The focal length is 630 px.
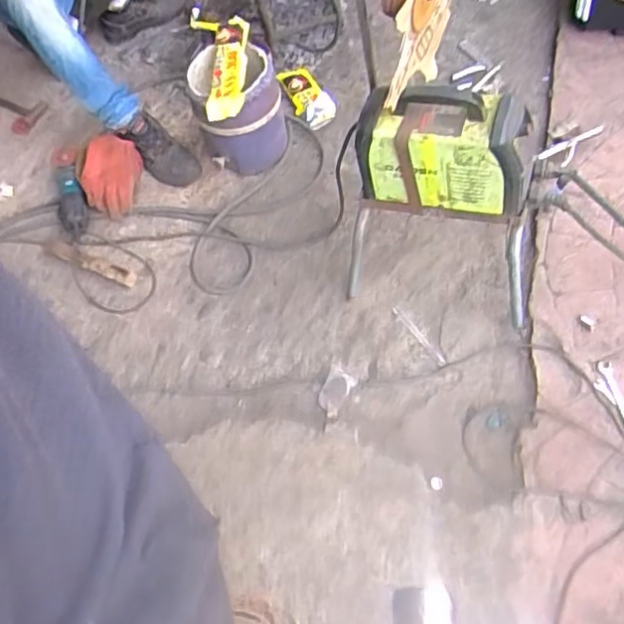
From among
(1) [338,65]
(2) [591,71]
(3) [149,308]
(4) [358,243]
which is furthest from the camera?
(1) [338,65]

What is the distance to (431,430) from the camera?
1.37 meters

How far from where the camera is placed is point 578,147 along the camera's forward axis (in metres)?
1.51

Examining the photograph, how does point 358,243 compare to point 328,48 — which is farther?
point 328,48

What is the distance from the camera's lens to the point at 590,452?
1.21 meters

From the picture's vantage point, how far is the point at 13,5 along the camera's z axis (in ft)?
4.59

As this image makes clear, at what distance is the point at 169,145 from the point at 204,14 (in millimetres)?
555

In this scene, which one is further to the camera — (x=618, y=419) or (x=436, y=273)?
(x=436, y=273)

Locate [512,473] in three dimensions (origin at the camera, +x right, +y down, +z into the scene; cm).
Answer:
(38.4, 31.0, 121.4)

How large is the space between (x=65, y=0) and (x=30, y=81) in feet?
0.90

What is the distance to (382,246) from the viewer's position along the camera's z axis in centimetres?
148.3

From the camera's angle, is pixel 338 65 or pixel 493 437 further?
pixel 338 65

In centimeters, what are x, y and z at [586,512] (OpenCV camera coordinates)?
(50.6, 36.9, 116.4)

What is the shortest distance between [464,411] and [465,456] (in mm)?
100

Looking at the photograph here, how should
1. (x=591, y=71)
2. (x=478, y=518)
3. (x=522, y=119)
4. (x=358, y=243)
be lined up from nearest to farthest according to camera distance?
1. (x=522, y=119)
2. (x=478, y=518)
3. (x=358, y=243)
4. (x=591, y=71)

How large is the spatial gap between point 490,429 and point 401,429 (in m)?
0.19

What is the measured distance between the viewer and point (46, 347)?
23.1 centimetres

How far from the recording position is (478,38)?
1.79 metres

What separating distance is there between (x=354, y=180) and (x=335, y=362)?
464 mm

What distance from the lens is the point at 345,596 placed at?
115.7 centimetres

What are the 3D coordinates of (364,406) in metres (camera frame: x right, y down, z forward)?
(0.109, 0.198, 1.320)

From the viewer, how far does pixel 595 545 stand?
1.14m

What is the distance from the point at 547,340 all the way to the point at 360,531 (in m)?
0.55
